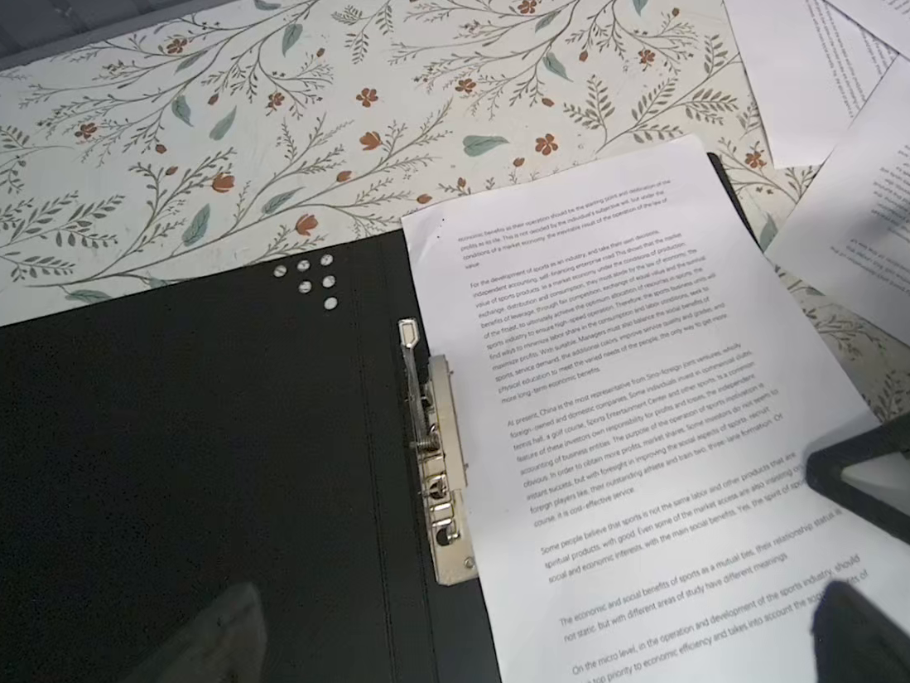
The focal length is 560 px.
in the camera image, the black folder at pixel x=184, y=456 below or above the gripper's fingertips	above
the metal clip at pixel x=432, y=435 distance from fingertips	21.9 cm
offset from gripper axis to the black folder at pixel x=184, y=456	19.5 cm to the left, then 12.8 cm down
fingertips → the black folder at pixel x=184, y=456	29.7 cm
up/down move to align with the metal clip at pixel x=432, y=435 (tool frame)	11.2 cm down
